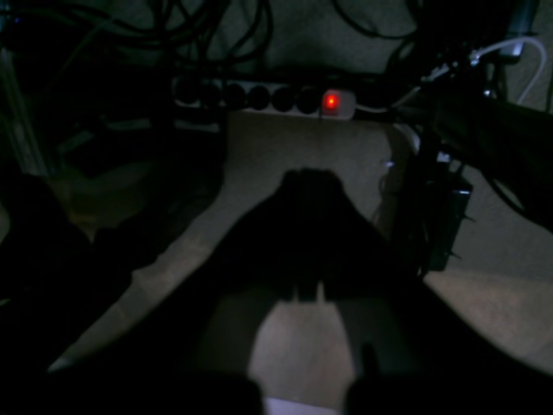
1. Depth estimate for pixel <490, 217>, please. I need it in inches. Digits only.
24
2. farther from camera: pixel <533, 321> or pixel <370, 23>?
pixel <533, 321>
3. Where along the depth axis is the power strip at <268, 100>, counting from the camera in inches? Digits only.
21
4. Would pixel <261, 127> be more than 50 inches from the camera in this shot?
no
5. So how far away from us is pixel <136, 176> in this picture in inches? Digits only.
29
